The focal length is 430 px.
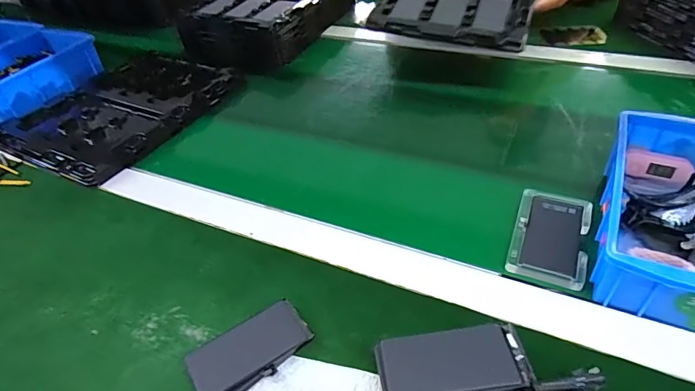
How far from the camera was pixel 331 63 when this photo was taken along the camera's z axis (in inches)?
31.63

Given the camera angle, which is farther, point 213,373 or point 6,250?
point 6,250

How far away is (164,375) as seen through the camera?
326mm

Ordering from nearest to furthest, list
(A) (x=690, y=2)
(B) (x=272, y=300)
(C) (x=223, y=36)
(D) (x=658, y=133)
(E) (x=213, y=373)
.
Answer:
(E) (x=213, y=373)
(B) (x=272, y=300)
(D) (x=658, y=133)
(A) (x=690, y=2)
(C) (x=223, y=36)

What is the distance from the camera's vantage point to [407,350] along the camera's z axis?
0.296 meters

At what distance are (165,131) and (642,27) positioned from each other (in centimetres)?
70.8

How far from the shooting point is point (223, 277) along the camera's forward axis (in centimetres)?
38.8

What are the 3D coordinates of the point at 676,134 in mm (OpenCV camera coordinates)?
(309, -57, 407)

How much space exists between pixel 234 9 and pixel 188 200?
410 millimetres

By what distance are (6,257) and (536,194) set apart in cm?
53.3

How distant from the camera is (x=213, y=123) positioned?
0.635m

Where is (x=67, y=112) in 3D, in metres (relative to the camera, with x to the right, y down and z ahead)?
(-0.402, -0.118, 0.626)

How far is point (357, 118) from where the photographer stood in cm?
82.3

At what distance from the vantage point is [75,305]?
378 mm

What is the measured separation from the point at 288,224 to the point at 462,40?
35.8cm

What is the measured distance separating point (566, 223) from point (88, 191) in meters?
0.505

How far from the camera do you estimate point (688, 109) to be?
636mm

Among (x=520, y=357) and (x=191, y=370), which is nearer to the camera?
(x=520, y=357)

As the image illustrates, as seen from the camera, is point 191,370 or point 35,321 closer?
point 191,370

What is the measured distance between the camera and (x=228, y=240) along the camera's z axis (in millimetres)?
419

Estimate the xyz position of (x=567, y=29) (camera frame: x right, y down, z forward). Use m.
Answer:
(0.357, -0.269, 0.703)

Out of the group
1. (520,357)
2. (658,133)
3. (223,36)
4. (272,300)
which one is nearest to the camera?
(520,357)

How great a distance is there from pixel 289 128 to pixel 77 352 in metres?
0.478
